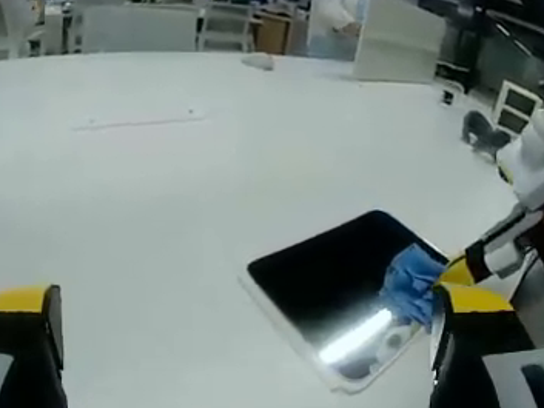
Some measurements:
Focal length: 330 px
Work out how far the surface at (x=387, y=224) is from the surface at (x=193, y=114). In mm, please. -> 442 millimeters
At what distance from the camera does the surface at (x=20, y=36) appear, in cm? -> 129.6 centimeters
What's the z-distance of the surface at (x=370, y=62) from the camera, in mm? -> 1217 millimeters
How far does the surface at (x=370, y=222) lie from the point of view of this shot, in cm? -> 43.2 centimeters
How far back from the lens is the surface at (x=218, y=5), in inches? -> 121.6 inches
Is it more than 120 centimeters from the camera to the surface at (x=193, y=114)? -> Nope
